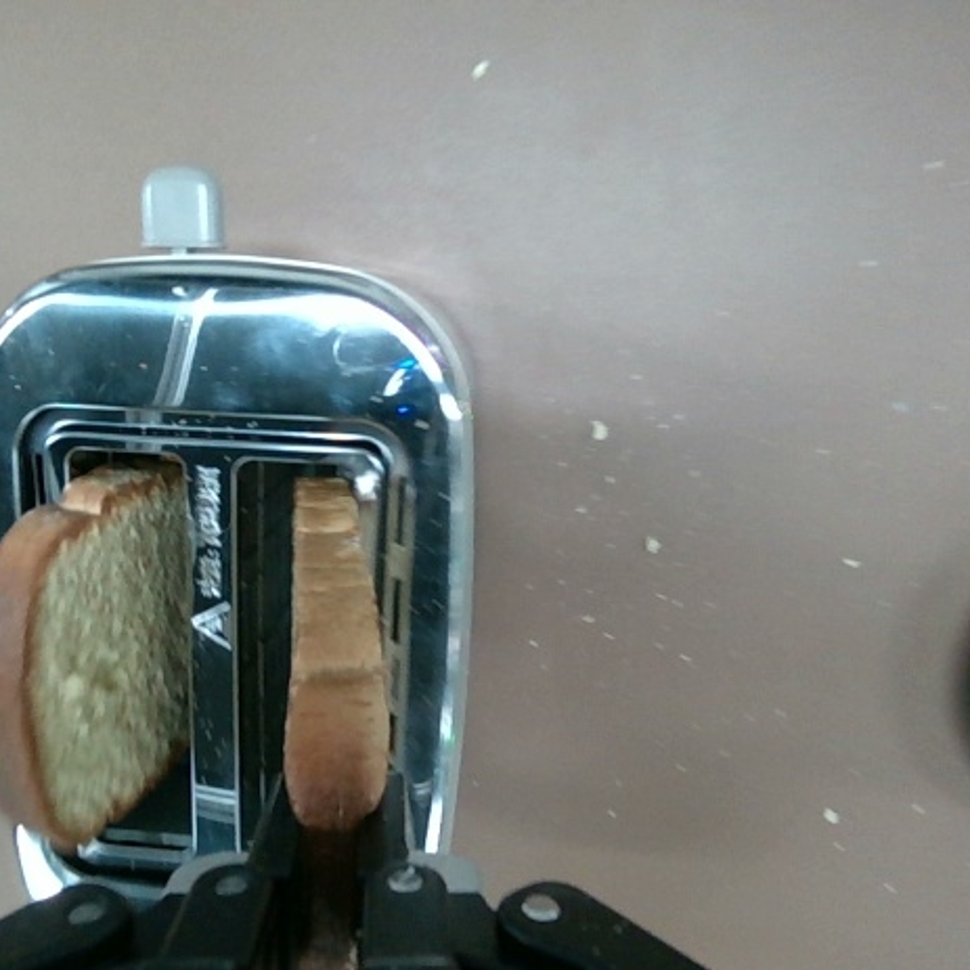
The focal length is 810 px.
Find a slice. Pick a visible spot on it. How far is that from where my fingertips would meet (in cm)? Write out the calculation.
Where the fingertips would meet: pixel (337, 818), depth ≈ 16.4 cm
Slice: pixel (80, 627), depth ≈ 22.9 cm
Forward = object depth − fingertip depth = 22.9 − 16.4 = 6.5 cm
Right of the fingertips ≈ -7.7 cm
Down from the fingertips ≈ -2.9 cm
Straight-line distance = √(forward² + right² + down²) = √(6.5² + (-7.7)² + (-2.9)²) = 10.5 cm
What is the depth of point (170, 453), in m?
0.244
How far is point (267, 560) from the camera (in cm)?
25.0
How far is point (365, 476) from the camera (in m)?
0.237
